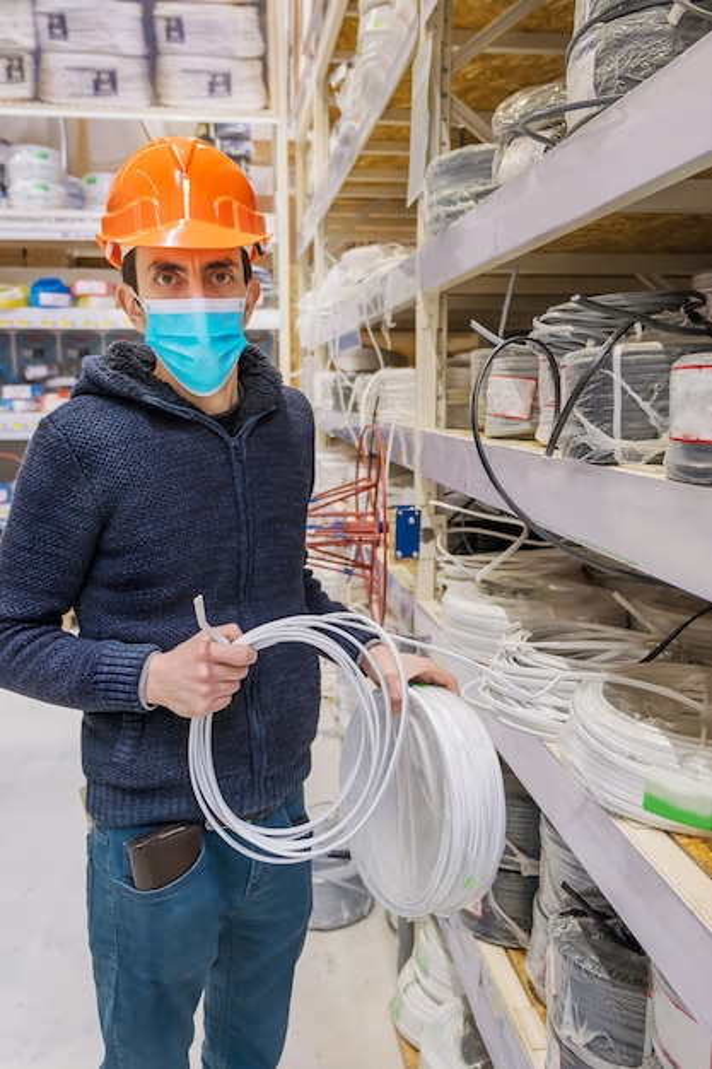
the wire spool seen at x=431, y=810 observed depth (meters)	1.85
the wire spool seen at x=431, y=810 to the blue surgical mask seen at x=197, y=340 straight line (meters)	0.77
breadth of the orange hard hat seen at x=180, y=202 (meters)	0.21
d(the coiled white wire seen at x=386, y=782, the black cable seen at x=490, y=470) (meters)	0.46
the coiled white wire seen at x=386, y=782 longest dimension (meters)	0.56
